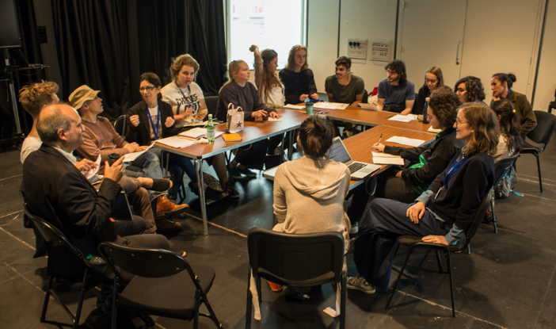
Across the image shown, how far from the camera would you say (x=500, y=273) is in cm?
273

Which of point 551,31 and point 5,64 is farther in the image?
point 551,31

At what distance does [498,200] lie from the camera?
151 inches

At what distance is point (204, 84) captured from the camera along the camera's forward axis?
7.64 meters

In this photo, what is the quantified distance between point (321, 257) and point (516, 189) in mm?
3130

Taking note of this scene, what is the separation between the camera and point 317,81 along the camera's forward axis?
8.55 meters

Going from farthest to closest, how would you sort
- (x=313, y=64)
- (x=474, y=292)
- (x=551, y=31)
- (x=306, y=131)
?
(x=313, y=64) > (x=551, y=31) > (x=474, y=292) > (x=306, y=131)

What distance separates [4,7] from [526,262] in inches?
230

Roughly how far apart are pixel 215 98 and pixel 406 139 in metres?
2.15

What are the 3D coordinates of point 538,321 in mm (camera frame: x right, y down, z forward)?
(1424, 858, 2266)

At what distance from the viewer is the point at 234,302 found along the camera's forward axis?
2.44m

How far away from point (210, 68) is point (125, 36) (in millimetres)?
1706

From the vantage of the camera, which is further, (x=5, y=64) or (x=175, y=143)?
(x=5, y=64)

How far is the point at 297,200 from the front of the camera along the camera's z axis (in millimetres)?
1973

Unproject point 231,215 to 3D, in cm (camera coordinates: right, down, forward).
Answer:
(-40, 44, 356)

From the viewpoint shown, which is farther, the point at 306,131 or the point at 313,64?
the point at 313,64

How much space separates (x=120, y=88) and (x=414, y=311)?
5647 millimetres

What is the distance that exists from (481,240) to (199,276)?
2262 mm

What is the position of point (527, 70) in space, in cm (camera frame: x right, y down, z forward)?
(381, -143, 633)

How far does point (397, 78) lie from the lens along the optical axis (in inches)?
187

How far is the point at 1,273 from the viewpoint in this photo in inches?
108

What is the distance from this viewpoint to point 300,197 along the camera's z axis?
1975mm

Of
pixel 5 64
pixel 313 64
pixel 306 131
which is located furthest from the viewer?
pixel 313 64
